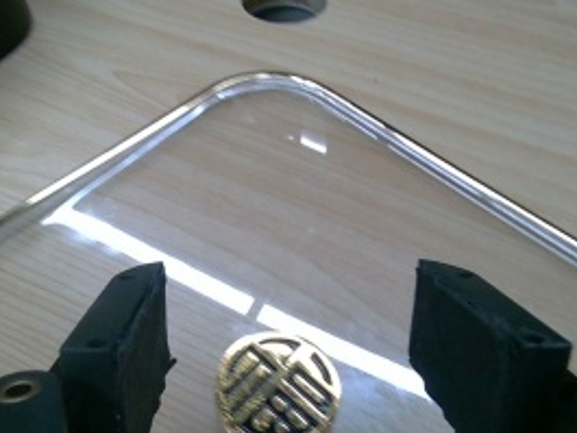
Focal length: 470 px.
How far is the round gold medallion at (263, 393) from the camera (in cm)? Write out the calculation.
Physical size ≈ 3.4 cm
Edge pixels: (216, 393), (340, 393)
Size in pixels = 340 − 216 = 124 px
Distance from the camera = focal length × physical size / size in pixels = 470 × 3.4 / 124 = 12.9 cm
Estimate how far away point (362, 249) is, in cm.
18.3
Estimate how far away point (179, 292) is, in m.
0.173
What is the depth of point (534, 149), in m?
0.212
